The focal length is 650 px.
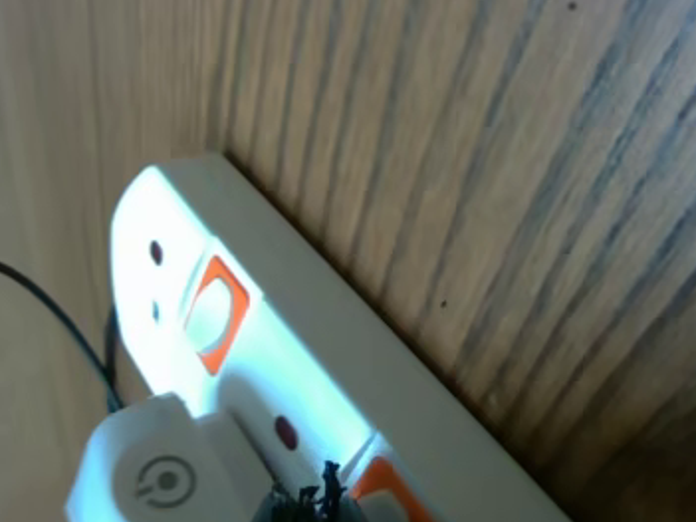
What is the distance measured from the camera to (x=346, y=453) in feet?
0.34

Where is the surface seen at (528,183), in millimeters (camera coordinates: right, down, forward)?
(24, -10, 88)

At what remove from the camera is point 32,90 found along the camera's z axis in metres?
0.30

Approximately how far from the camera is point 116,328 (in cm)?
28.8

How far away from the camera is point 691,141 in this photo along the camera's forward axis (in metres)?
0.07

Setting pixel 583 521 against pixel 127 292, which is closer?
pixel 583 521

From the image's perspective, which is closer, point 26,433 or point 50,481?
point 26,433

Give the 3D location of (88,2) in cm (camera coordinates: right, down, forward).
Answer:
(-8.4, -8.3, 20.7)

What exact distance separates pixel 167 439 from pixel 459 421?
0.164 feet

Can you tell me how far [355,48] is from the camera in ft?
0.36

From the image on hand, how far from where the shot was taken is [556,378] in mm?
93

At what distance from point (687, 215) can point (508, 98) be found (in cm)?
2.7

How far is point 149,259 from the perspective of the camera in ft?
0.48

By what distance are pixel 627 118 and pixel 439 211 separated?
0.03 m

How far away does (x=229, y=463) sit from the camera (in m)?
0.11

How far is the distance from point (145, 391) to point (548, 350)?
224 mm

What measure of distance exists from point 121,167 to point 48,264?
0.19 m

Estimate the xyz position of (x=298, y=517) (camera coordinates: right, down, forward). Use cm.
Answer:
(-0.6, 3.2, 8.0)

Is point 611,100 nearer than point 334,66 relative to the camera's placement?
Yes

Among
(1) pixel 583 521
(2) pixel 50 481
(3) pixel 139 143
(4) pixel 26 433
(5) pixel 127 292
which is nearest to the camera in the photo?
(1) pixel 583 521

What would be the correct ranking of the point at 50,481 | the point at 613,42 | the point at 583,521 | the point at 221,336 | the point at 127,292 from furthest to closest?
the point at 50,481, the point at 127,292, the point at 221,336, the point at 583,521, the point at 613,42

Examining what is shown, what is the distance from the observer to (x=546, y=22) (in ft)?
0.26

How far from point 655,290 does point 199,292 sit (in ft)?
0.29
